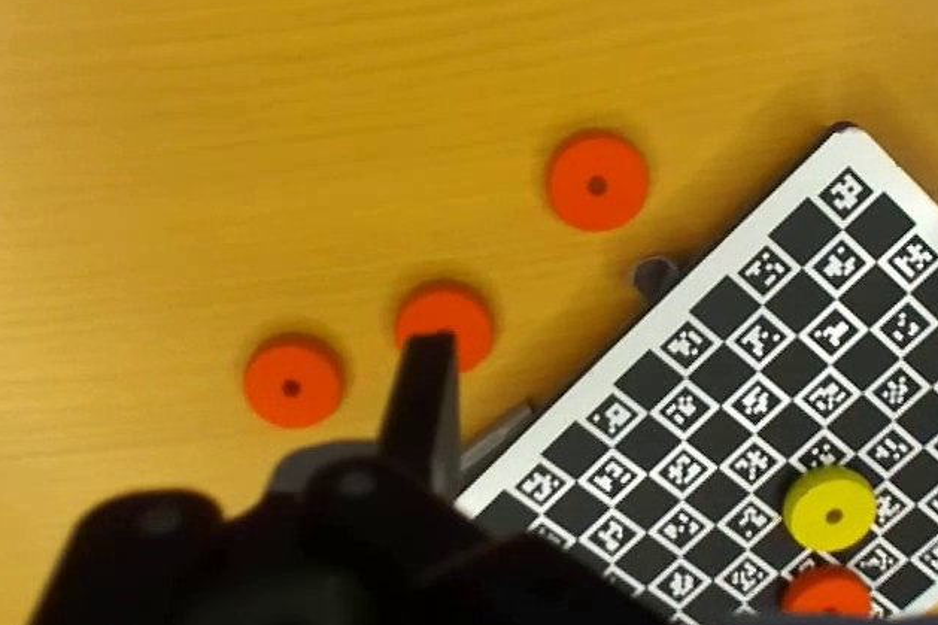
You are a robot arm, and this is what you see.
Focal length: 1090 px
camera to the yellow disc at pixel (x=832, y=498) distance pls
approx. 43.2 centimeters

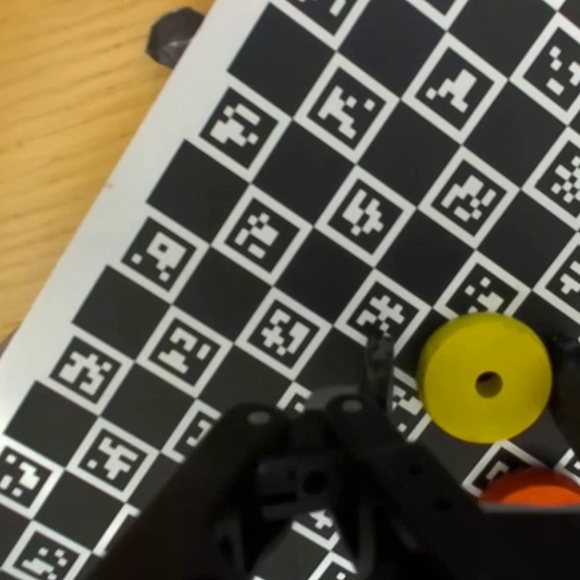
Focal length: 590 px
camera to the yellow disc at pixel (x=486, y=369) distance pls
approx. 15.5 centimeters

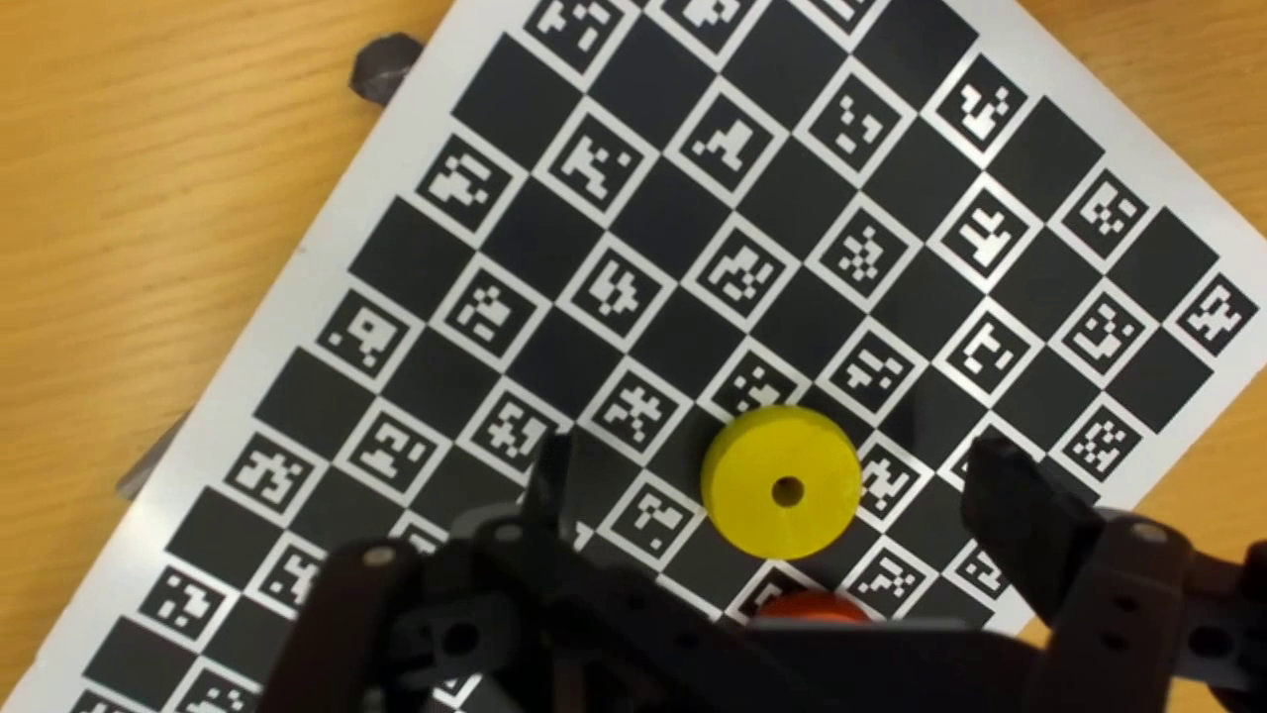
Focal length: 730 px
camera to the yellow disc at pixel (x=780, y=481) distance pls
approx. 17.3 centimeters

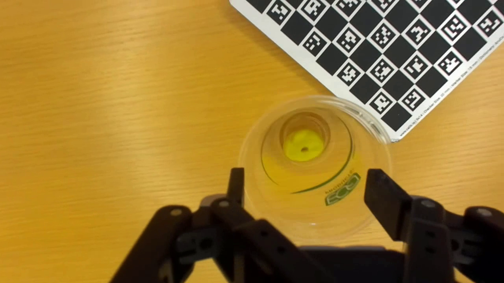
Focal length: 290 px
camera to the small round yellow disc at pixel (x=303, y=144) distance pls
approx. 28.4 centimeters

